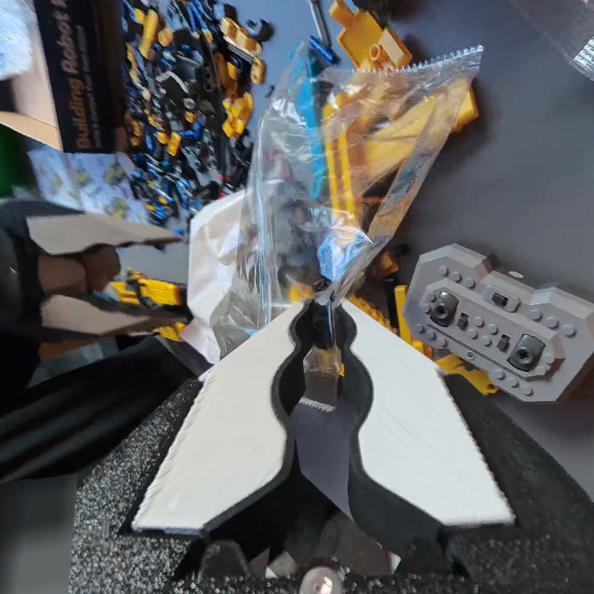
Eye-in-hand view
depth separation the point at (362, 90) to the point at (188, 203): 240 mm
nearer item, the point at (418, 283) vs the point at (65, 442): the point at (418, 283)
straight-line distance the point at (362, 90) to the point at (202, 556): 195 mm
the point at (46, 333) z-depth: 297 mm
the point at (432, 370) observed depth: 95 mm
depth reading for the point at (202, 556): 57 mm
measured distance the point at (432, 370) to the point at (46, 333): 297 mm
